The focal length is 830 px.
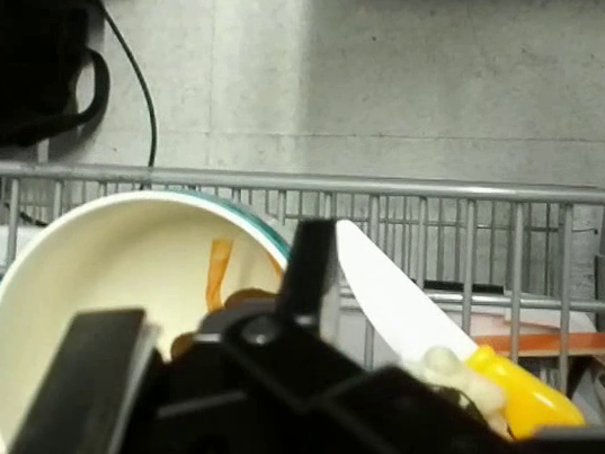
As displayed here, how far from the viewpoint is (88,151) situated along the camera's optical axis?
1.187 m

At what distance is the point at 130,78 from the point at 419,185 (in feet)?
2.946

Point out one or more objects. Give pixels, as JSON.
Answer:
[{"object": "wire shelf", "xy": [486, 189]}]

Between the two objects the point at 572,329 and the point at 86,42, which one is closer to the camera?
the point at 572,329

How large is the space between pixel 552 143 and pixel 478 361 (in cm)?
76.2

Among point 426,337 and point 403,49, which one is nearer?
point 426,337

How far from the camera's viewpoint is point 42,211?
1.176 metres

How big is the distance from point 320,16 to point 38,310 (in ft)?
2.710

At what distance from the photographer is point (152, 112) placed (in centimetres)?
116.4

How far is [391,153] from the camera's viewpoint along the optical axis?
1078 millimetres

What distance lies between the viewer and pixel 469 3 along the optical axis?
1.044m

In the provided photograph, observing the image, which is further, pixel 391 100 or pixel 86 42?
pixel 86 42

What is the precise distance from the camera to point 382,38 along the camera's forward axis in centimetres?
107.6

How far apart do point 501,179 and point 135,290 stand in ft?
2.468

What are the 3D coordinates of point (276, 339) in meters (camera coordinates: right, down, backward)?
(-0.003, 0.015, -0.111)

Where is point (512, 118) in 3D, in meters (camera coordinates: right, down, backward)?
(0.270, -0.139, -1.037)

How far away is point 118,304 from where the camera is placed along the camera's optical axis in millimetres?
374

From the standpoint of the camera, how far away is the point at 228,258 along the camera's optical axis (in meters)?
0.320
